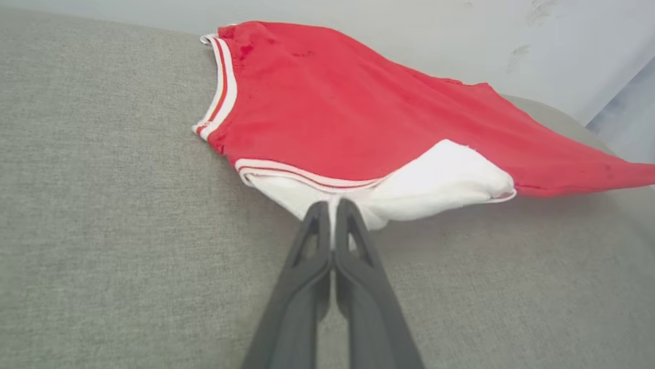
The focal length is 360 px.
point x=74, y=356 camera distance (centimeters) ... 14.0
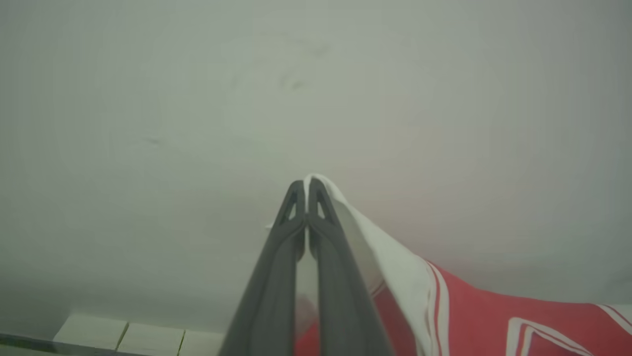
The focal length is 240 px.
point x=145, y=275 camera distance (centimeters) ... 28.8
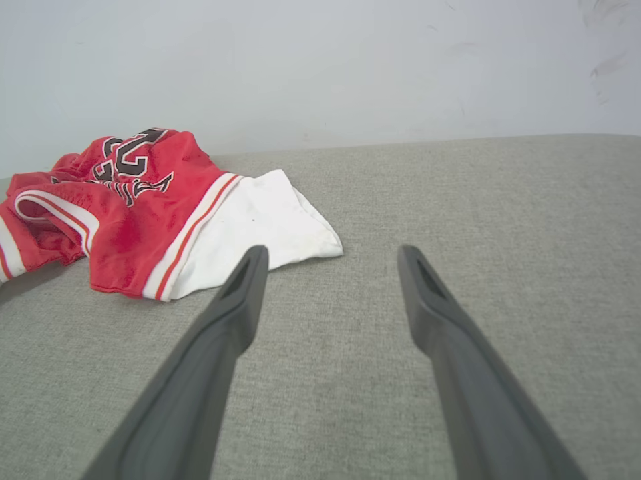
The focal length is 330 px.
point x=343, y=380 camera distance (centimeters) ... 15.7
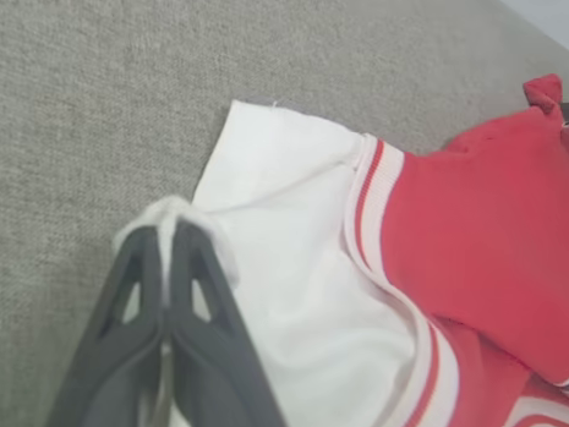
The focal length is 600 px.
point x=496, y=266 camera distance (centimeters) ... 23.2
